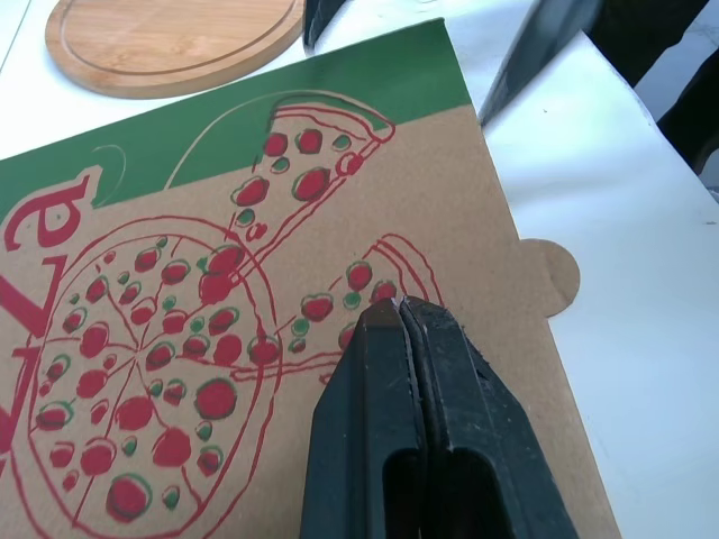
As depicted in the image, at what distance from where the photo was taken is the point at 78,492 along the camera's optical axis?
102 mm

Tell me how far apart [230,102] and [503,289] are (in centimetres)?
11.9

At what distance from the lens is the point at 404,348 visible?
7.2 cm

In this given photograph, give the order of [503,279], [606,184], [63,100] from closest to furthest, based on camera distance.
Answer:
1. [503,279]
2. [606,184]
3. [63,100]

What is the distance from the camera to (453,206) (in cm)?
11.4

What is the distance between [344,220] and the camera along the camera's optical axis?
11.9 cm

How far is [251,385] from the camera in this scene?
103mm

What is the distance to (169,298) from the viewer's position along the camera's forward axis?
132 mm

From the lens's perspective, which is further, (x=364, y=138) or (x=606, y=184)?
(x=606, y=184)

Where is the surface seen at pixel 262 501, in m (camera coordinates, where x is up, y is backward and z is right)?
(-0.047, -0.090, -0.020)

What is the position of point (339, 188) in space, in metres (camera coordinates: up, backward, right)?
(0.023, -0.123, -0.006)

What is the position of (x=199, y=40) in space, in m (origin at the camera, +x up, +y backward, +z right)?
(0.144, -0.275, -0.101)

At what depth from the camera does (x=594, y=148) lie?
18.4 centimetres

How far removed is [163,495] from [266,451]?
1.02 inches

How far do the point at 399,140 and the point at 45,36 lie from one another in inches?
12.46

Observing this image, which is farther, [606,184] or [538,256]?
[606,184]

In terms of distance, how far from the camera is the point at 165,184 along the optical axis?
13.7 centimetres

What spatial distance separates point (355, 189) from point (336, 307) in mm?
35

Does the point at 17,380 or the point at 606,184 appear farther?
the point at 606,184

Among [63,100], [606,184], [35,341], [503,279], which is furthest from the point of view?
[63,100]

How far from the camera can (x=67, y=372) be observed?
124 mm
